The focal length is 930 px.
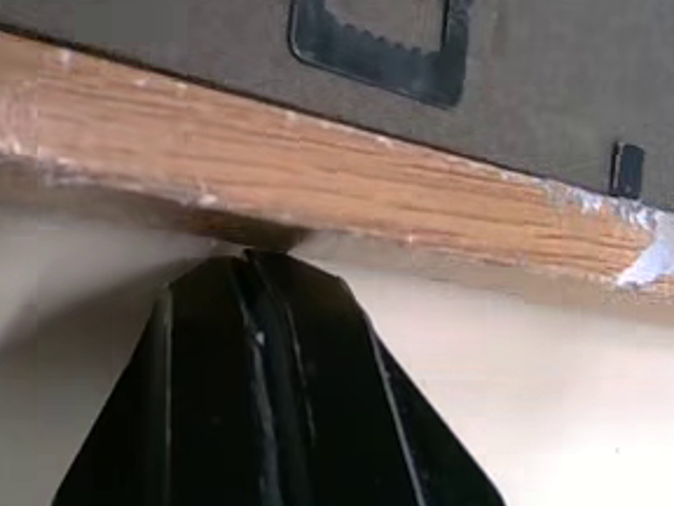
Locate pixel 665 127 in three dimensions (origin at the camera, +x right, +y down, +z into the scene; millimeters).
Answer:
(44, -17, 135)

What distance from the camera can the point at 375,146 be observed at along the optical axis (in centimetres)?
9.0

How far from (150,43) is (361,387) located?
0.116ft

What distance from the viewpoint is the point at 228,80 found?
0.087 metres

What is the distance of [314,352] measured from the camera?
2.86 inches

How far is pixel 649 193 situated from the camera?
132 millimetres

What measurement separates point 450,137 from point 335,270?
0.79 inches

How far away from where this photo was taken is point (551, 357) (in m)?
0.147

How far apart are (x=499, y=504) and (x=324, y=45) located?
48mm

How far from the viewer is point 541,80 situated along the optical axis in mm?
118

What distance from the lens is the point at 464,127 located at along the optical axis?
0.108 m

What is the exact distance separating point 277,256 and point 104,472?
0.028 metres

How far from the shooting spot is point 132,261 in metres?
0.098

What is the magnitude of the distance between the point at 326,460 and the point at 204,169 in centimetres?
2.6

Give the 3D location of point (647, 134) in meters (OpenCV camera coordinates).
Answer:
(0.041, -0.016, 0.132)

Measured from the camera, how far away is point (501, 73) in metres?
0.113

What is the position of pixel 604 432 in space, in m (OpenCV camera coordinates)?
(0.040, 0.027, 0.153)

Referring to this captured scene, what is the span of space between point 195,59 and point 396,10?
0.092ft
